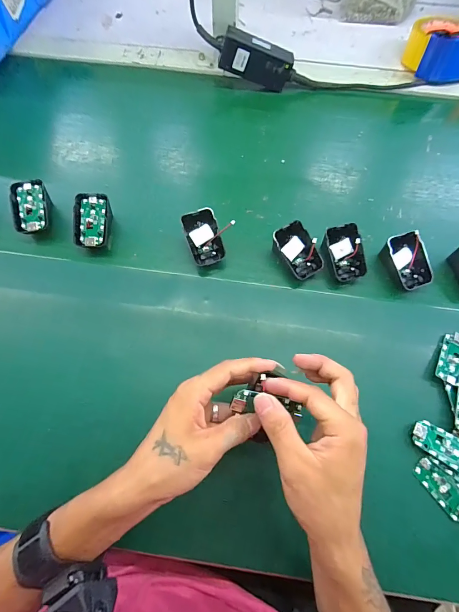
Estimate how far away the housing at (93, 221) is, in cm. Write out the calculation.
Endpoints: (93, 194), (93, 249)
Real span ≈ 7.3 cm
Apparent span = 249 - 194 = 55 px
Focal length ≈ 320 px
Depth = focal length × real span / apparent span = 320 × 7.3 / 55 = 42.5 cm
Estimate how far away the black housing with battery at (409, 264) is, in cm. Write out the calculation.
Endpoints: (393, 235), (414, 290)
Real span ≈ 7.4 cm
Apparent span = √((414 - 393)² + (290 - 235)²) = 59 px
Depth = focal length × real span / apparent span = 320 × 7.4 / 59 = 40.1 cm
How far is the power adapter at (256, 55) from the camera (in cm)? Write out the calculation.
Endpoints: (222, 45), (290, 76)
Real span ≈ 12.1 cm
Apparent span = √((290 - 222)² + (76 - 45)²) = 75 px
Depth = focal length × real span / apparent span = 320 × 12.1 / 75 = 51.6 cm
